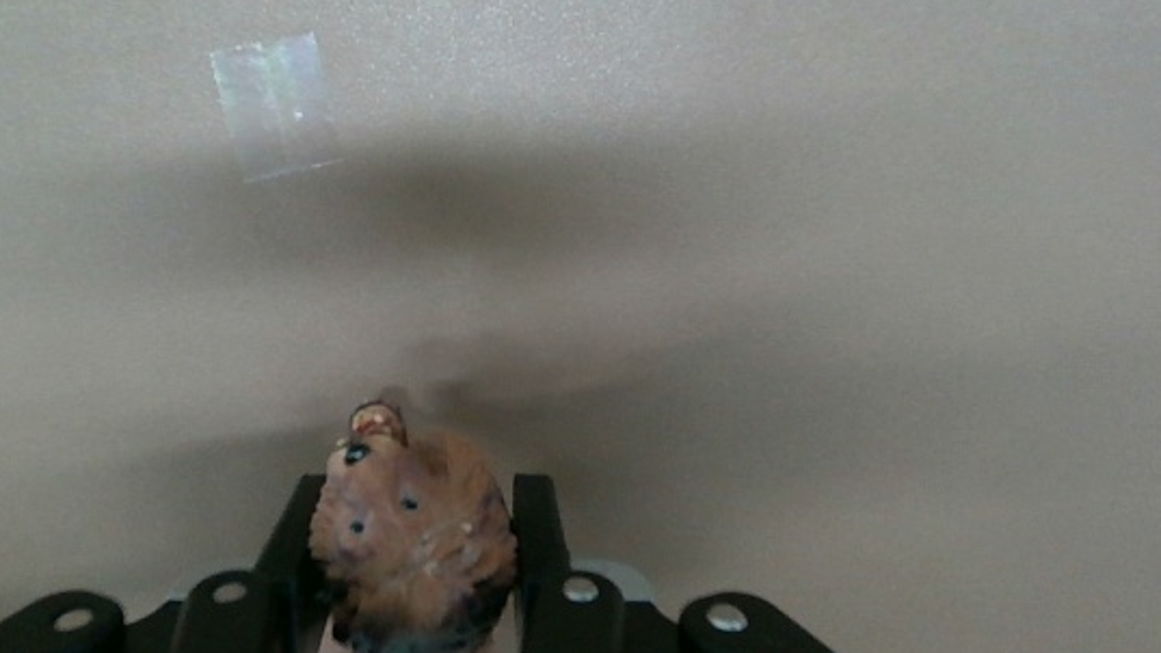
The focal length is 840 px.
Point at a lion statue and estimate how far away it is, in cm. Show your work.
Pixel: (407, 558)
Edge pixels: (312, 558), (517, 558)
Apparent span = 517 - 312 = 205 px
Real span ≈ 3.3 cm
Distance = focal length · real span / apparent span = 840 · 3.3 / 205 = 13.5 cm
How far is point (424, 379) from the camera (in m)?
0.198
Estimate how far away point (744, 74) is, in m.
0.189
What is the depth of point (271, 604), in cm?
11.6
